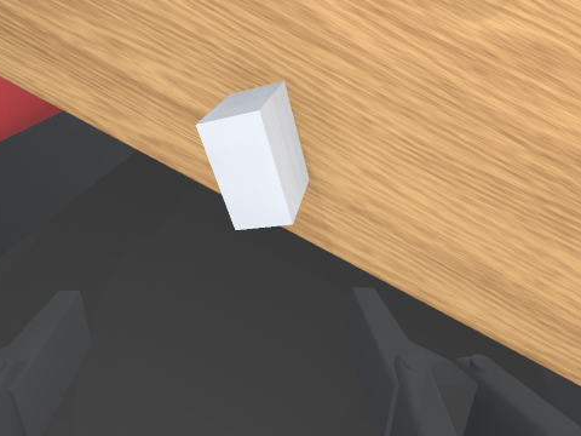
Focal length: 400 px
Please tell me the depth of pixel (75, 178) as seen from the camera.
approx. 1350mm
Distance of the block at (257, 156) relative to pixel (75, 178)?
approx. 1391mm
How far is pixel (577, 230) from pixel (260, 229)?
approx. 461mm
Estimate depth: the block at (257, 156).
approx. 185mm
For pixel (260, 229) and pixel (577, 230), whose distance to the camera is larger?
pixel (260, 229)
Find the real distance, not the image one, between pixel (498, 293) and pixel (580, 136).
approx. 104mm
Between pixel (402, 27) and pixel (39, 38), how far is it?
approx. 209mm
